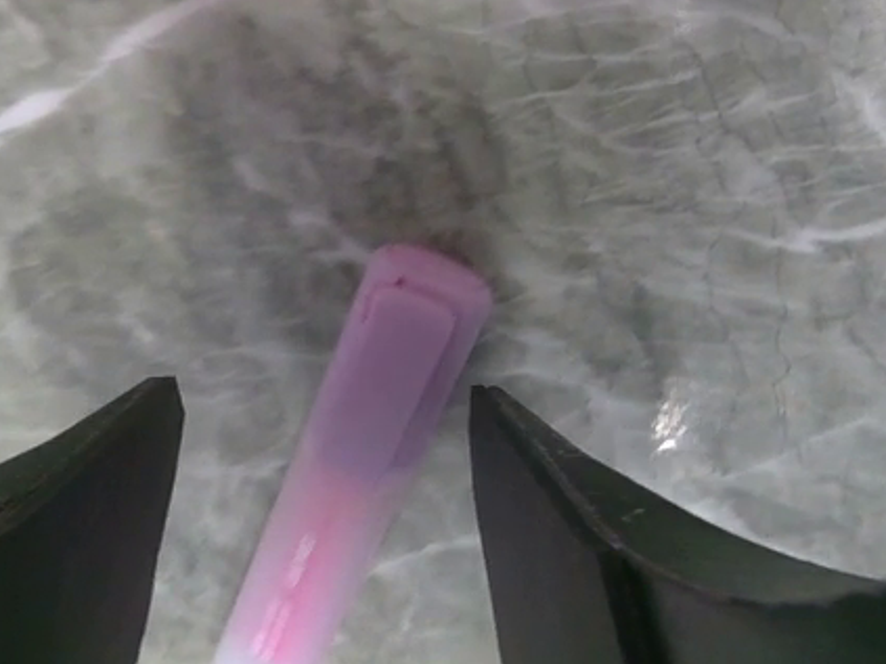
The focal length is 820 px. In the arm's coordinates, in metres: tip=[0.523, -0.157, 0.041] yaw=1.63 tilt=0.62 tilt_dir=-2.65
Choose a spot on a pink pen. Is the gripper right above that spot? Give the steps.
Pink pen: pixel (422, 308)
Spot straight below the gripper: (353, 364)
Offset right in the picture ≈ 0.014 m
Offset up in the picture ≈ 0.014 m
Picture right, in the arm's axes = (cos(yaw), sin(yaw)) = (cos(1.63), sin(1.63)) = (-0.059, 0.998)
Picture up, in the arm's axes = (-sin(yaw), cos(yaw)) = (-0.998, -0.059)
Move = offset right × picture right + offset up × picture up = 0.014 × (-0.059, 0.998) + 0.014 × (-0.998, -0.059) = (-0.015, 0.013) m
New position = tip + move = (0.523, -0.157) + (-0.015, 0.013) = (0.508, -0.144) m
Distance to move = √((-0.015)² + 0.013²) = 0.01985 m
Lined up (within 0.02 m)? 0.01985 < 0.02, so yes
